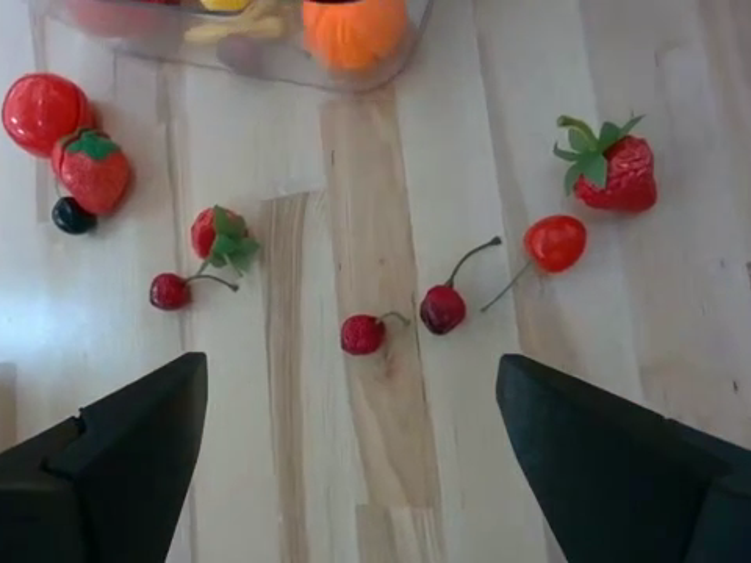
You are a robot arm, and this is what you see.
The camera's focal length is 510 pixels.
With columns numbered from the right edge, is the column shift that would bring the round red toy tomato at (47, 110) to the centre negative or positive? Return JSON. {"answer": "negative"}
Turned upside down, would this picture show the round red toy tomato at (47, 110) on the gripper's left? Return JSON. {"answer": "no"}
